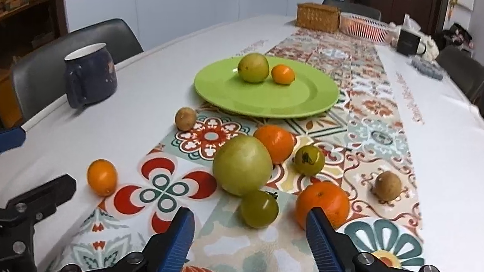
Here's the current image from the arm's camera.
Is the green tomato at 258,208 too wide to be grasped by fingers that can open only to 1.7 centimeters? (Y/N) Y
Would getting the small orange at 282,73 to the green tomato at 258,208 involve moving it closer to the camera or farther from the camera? closer
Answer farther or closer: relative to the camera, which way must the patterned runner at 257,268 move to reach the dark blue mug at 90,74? farther
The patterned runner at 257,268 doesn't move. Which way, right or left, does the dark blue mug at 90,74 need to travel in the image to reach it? right
